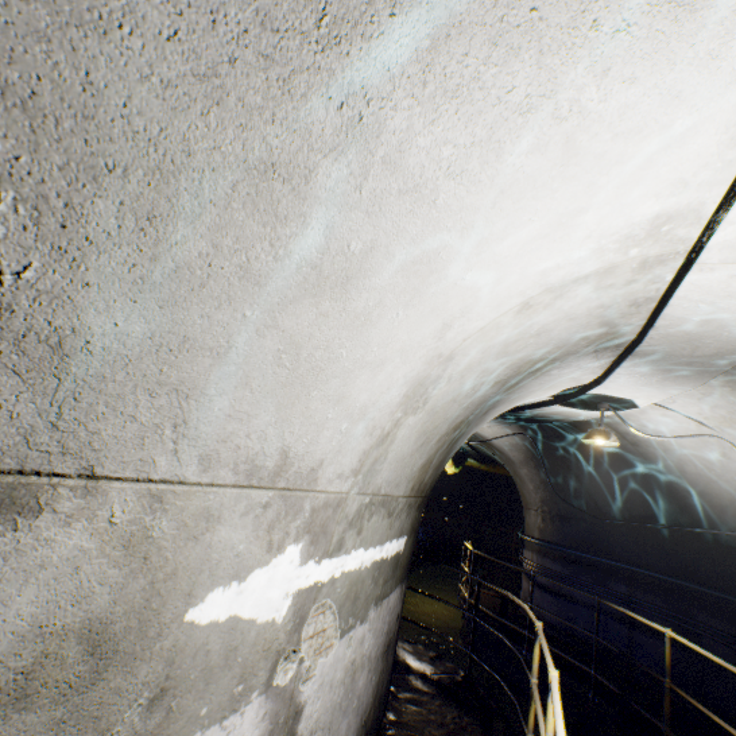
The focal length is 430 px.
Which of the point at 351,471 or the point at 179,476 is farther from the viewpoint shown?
the point at 351,471

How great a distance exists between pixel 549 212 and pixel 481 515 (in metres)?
20.2

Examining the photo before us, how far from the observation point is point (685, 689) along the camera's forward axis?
5.78 metres

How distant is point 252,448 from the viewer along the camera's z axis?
1625mm

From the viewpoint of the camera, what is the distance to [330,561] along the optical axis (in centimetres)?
257

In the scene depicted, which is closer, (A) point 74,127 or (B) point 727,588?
(A) point 74,127

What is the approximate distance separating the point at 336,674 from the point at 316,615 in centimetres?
75

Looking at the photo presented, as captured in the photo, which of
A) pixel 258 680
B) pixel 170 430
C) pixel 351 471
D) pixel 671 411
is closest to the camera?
pixel 170 430

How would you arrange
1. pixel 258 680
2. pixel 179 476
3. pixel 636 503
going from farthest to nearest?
pixel 636 503
pixel 258 680
pixel 179 476

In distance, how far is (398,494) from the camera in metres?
3.48

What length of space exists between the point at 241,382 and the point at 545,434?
766 cm

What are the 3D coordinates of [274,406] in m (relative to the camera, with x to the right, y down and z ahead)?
(-0.34, 0.15, 1.63)

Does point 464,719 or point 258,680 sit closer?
point 258,680

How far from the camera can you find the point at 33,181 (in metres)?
0.77

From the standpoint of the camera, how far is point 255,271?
48.1 inches

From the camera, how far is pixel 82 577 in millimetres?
1158

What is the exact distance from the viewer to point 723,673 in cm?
529

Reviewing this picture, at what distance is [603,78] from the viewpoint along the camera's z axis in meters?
1.32

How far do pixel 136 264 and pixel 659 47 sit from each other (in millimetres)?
1582

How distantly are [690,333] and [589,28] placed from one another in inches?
105

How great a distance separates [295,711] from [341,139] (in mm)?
2840

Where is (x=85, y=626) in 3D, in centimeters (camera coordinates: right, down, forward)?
(-76, 70, 119)

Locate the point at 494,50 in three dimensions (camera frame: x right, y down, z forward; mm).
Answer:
(332, -826, 1128)
